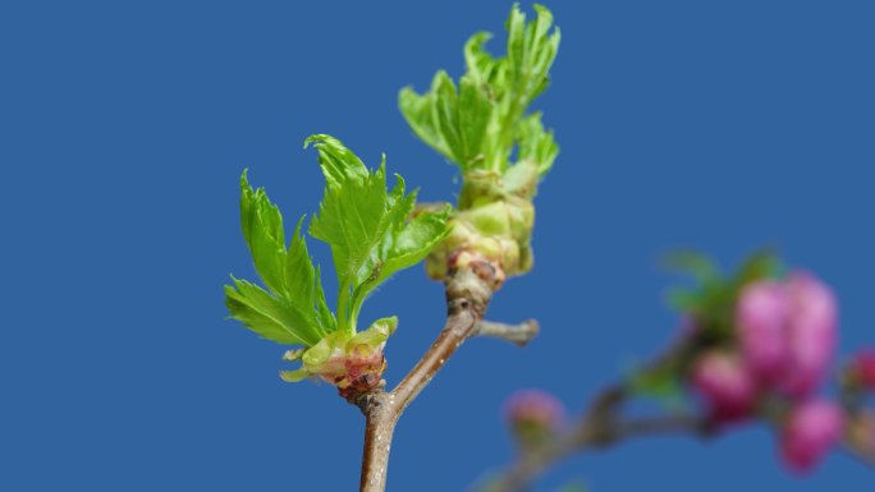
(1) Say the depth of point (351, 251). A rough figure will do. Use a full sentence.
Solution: As far as I can tell, point (351, 251) is 195 millimetres from the camera.
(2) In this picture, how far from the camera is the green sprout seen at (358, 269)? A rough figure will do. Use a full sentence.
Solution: The green sprout seen at (358, 269) appears at a camera distance of 197 millimetres.
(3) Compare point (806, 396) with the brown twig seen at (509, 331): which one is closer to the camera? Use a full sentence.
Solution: The nearer to the camera, of point (806, 396) and the brown twig seen at (509, 331), is point (806, 396).
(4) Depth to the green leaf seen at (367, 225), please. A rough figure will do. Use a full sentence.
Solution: From the viewpoint of this photo, the green leaf seen at (367, 225) is 193 millimetres away.
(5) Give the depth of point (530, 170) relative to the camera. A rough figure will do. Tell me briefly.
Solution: The depth of point (530, 170) is 217 millimetres.
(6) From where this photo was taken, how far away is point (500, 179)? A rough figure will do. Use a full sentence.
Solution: From where the picture was taken, point (500, 179) is about 214 millimetres away.
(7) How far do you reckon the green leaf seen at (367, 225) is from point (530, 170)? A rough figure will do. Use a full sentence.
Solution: A straight line from the green leaf seen at (367, 225) to point (530, 170) would be 31 millimetres long.
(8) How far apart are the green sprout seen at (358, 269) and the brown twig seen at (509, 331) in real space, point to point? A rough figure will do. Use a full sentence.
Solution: From the green sprout seen at (358, 269) to the brown twig seen at (509, 331) it is 27 millimetres.
